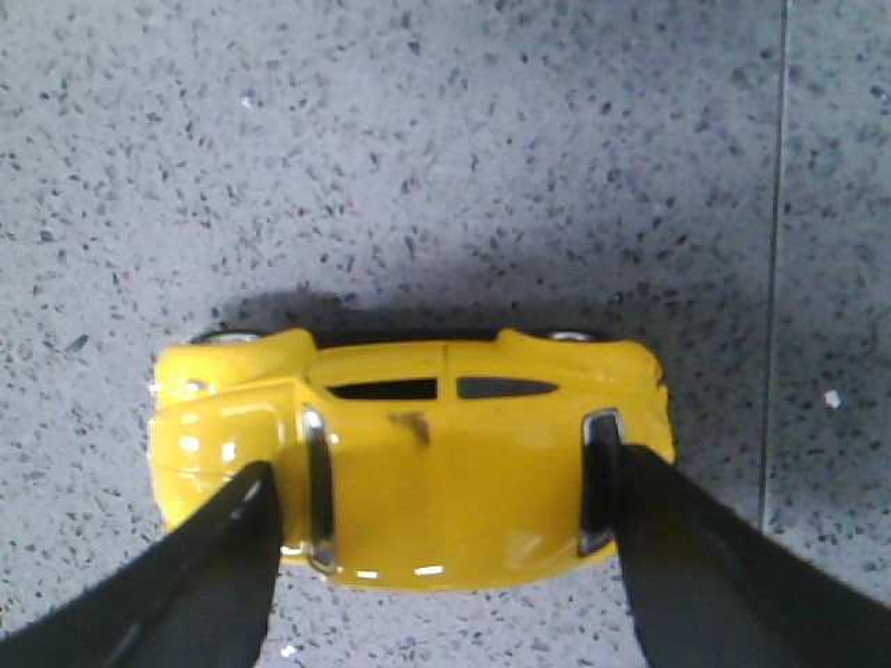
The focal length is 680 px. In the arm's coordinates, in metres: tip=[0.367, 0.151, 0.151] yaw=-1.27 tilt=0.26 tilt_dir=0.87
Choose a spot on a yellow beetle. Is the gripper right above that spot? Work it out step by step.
Yellow beetle: at (428, 458)
Going straight down, the gripper lands at: (458, 506)
Gap right in the picture ≈ -0.006 m
Gap up in the picture ≈ 0.008 m
Picture right, in the arm's axes = (cos(yaw), sin(yaw)) = (cos(-1.27), sin(-1.27)) = (0.296, -0.955)
Picture up, in the arm's axes = (-sin(yaw), cos(yaw)) = (0.955, 0.296)
Move = gap right * picture right + gap up * picture up = -0.006 * (0.296, -0.955) + 0.008 * (0.955, 0.296) = (0.006, 0.008) m
Target = tip + move = (0.367, 0.151) + (0.006, 0.008) = (0.373, 0.159) m
Length of the move = sqrt(0.006^2 + 0.008^2) = 0.010 m
Lined up (within 0.02 m)? 0.010 < 0.02, so yes
